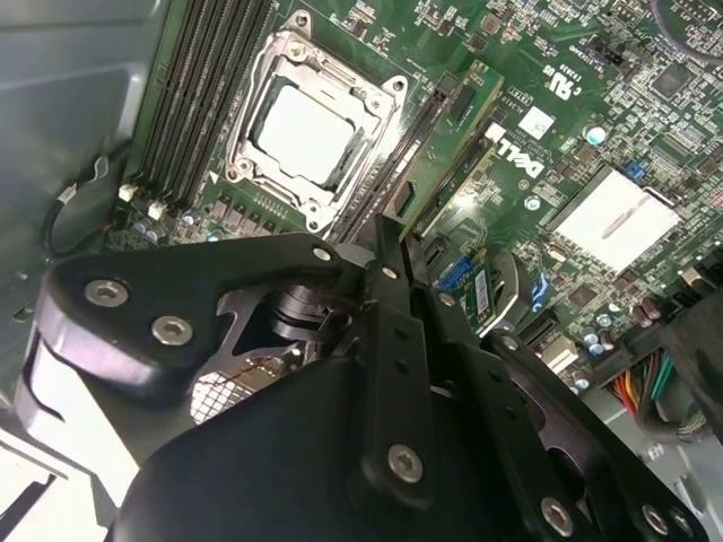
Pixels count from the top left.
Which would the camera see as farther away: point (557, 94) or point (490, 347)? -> point (557, 94)
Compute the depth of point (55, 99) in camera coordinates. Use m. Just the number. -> 0.194
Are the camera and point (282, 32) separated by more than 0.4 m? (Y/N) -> N
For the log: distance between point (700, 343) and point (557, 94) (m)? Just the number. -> 0.136
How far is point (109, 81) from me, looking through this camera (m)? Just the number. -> 0.222
